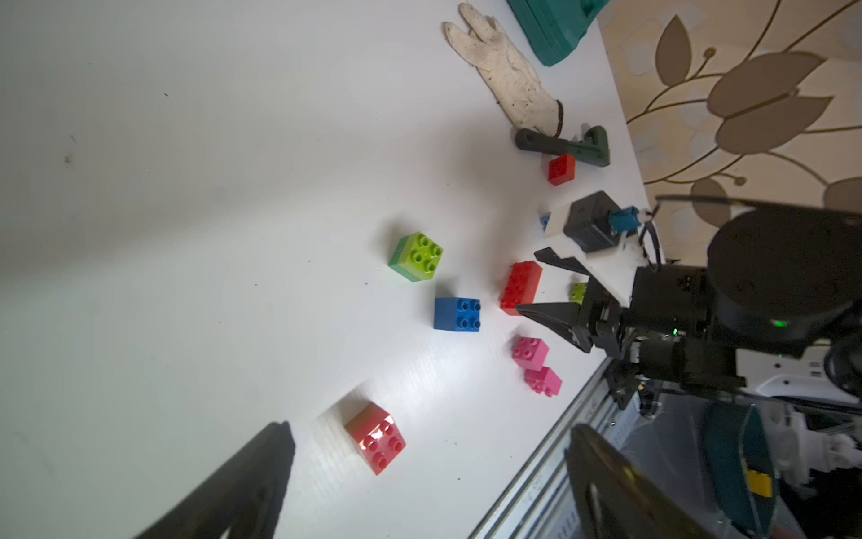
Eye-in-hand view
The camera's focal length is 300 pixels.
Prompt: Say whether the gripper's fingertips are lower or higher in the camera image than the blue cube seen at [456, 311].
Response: lower

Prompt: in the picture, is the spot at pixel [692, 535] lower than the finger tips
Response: yes

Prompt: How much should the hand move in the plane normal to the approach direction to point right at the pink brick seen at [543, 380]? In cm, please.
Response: 14.0 cm to the right / 19.2 cm down

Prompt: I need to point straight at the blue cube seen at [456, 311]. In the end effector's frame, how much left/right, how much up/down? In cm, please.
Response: 2.7 cm to the right / 8.1 cm down

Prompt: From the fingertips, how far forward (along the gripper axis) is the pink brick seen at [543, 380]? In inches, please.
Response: 8.2 in

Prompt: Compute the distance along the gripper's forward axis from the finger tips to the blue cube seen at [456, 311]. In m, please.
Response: 0.183 m

